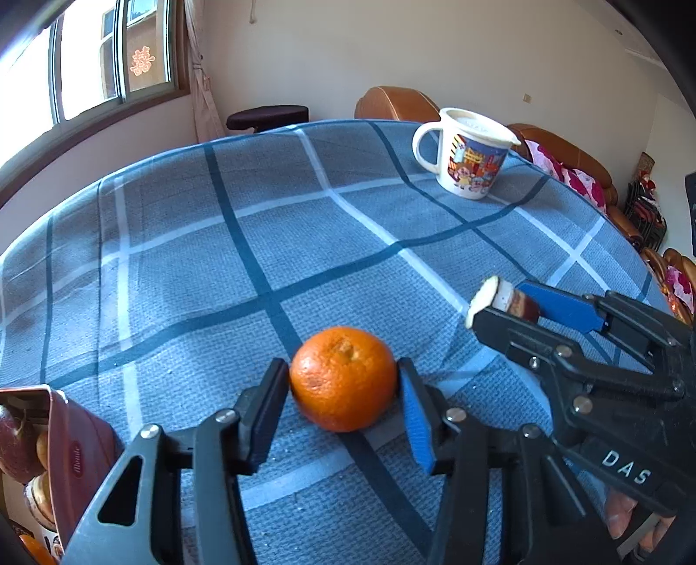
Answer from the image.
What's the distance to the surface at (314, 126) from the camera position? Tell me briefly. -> Depth: 10.3 inches.
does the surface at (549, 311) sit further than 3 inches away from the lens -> yes
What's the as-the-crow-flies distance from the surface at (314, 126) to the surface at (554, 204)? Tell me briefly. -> It's about 12.7 inches.
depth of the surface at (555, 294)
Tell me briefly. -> Its depth is about 4.3 inches.
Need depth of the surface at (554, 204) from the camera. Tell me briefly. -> Roughly 9.8 inches from the viewpoint.
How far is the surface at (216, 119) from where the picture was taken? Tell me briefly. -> It's about 63.2 inches away.
